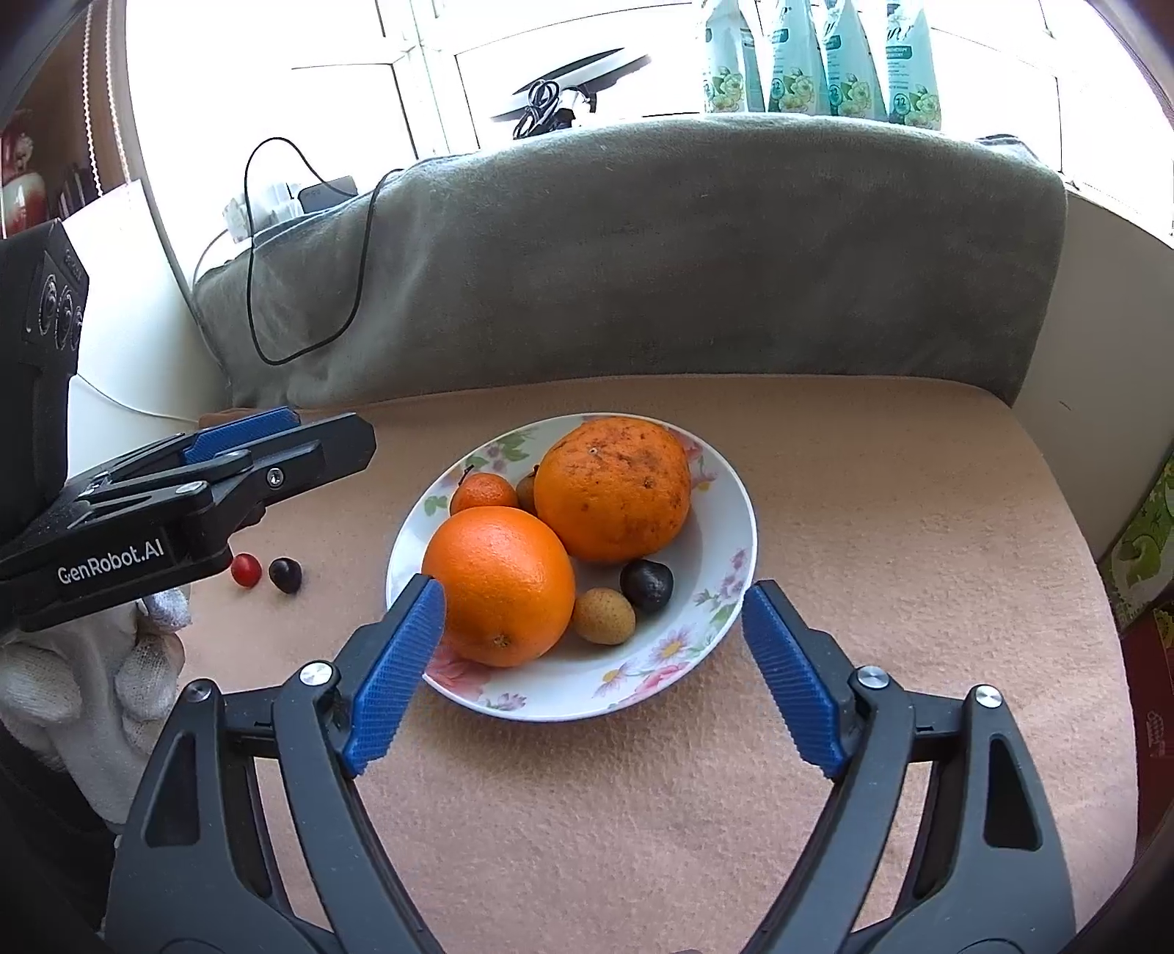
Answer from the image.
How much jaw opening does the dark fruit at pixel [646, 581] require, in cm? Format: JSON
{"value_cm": 2.3}
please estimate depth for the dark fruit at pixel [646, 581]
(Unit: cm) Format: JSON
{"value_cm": 18.7}
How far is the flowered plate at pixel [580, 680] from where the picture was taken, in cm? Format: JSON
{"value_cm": 16.1}
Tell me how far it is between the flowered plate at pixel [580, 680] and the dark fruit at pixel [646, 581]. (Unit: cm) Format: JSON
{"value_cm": 5.1}
